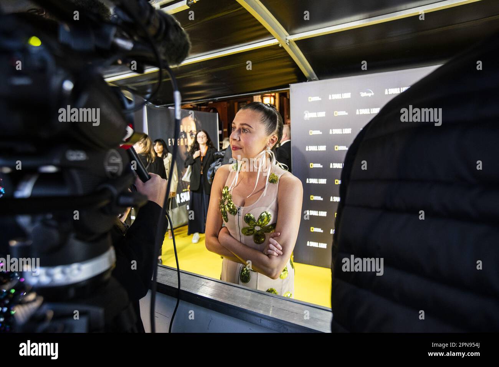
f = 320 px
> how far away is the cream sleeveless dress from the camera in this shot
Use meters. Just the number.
1.38
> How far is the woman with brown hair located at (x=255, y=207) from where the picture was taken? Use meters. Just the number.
1.41
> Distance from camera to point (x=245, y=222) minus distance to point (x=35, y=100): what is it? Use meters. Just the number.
0.96
